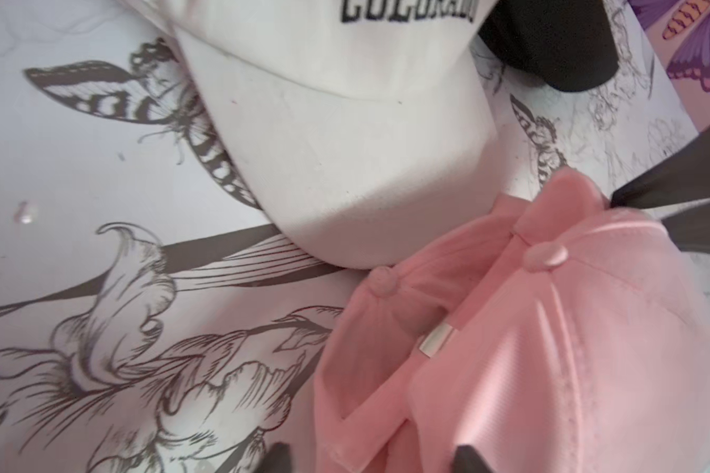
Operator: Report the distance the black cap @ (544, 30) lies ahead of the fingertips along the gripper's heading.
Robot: 24.9 centimetres
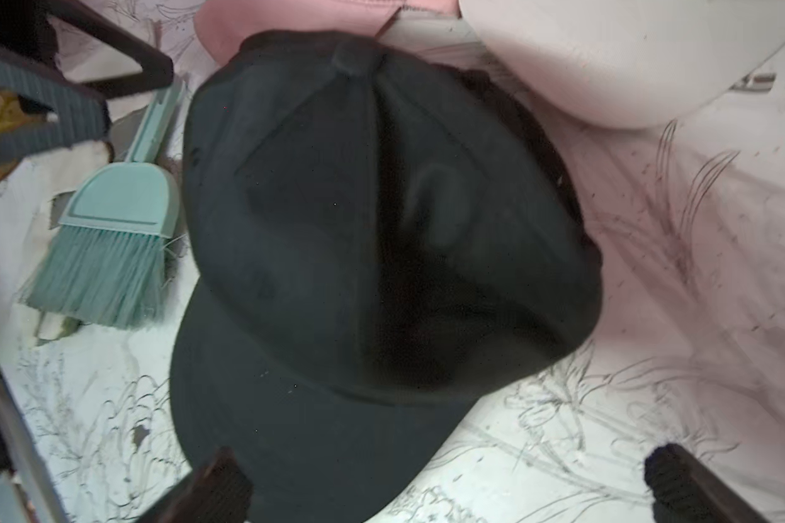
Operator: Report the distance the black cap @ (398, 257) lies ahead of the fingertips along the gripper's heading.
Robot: 5.7 centimetres
